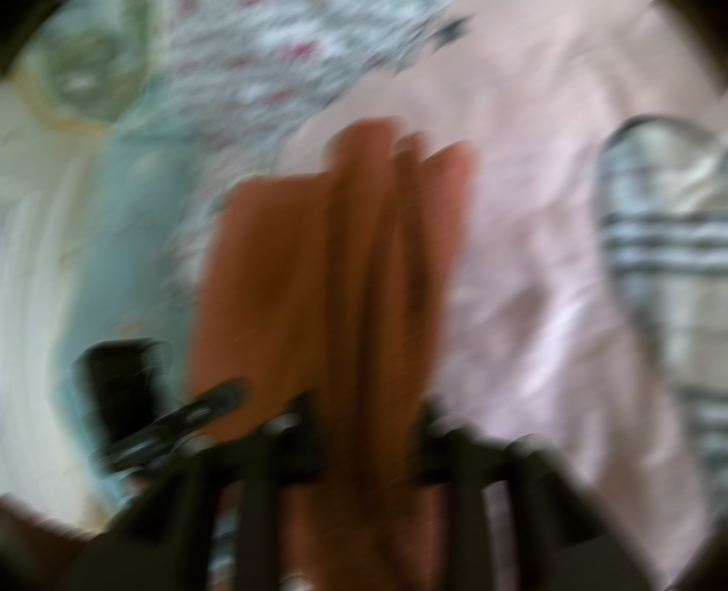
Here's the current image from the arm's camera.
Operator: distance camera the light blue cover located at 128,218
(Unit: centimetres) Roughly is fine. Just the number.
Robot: 47
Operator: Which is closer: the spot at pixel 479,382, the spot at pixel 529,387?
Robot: spot at pixel 529,387
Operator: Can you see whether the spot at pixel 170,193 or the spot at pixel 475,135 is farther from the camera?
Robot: spot at pixel 170,193
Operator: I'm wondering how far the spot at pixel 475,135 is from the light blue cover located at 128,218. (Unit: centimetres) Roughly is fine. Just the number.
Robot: 70
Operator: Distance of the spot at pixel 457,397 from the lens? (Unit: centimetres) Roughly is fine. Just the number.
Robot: 15
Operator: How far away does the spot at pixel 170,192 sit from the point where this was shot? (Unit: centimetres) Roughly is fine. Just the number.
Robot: 54
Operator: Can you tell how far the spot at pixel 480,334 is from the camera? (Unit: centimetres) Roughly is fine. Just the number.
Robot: 15
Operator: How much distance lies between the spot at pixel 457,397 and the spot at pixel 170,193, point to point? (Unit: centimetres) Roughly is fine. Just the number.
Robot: 73
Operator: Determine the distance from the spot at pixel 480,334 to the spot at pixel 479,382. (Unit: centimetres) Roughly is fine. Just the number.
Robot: 3
